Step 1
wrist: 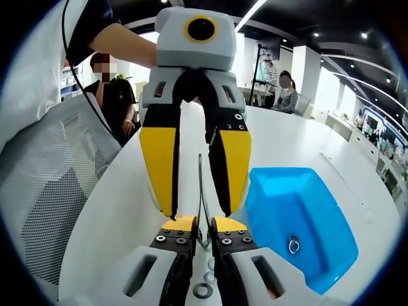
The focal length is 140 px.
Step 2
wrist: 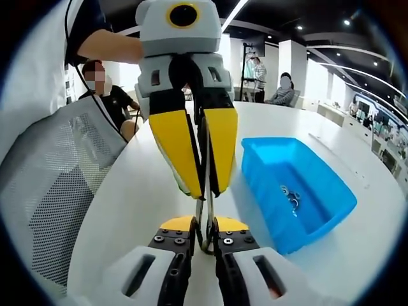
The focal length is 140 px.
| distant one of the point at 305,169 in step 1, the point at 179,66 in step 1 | point at 305,169 in step 1 |
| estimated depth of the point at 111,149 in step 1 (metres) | 0.247 |
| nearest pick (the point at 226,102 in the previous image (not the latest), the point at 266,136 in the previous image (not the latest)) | point at 226,102 in the previous image (not the latest) |
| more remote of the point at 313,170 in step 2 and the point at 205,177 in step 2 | point at 313,170 in step 2 |
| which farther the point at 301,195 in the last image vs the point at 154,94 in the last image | point at 301,195 in the last image |
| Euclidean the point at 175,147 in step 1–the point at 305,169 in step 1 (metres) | 0.196 |
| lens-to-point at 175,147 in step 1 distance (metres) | 0.071 |
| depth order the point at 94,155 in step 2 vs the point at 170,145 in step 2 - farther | point at 94,155 in step 2 |
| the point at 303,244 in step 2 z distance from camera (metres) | 0.069 |
